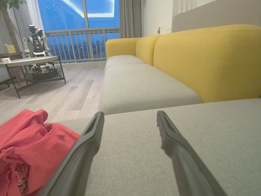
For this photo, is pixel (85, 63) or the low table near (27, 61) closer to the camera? Should be the low table near (27, 61).
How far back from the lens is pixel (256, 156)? Its depth is about 28.1 centimeters.
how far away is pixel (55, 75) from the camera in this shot Its depth is about 240.1 centimeters.
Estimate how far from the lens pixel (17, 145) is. Looks like 19.8 centimeters.
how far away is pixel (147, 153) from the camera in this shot Approximately 30.7 centimeters.
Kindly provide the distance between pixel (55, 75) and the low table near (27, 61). Somewhere around 85.0 centimeters.
